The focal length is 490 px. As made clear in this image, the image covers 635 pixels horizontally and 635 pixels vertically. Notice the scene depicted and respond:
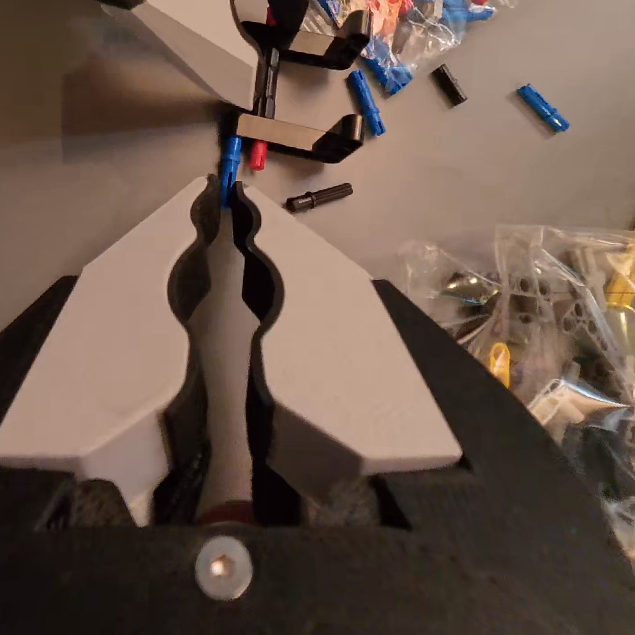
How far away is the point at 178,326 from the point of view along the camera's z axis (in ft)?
0.268

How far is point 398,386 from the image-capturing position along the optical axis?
0.080m

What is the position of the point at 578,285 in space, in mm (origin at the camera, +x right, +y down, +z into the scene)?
(94, -16, 205)

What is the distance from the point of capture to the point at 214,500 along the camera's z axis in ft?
0.490

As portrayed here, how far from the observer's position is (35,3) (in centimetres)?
12.0

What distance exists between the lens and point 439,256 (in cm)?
18.2

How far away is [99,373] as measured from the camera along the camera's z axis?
7.3 cm

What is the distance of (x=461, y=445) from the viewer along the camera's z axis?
74 mm

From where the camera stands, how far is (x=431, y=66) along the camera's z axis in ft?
0.599

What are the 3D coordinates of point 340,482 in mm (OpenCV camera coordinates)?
(2, 21, 73)

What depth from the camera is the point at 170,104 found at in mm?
140

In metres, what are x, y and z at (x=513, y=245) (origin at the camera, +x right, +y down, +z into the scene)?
(0.069, -0.029, 0.195)
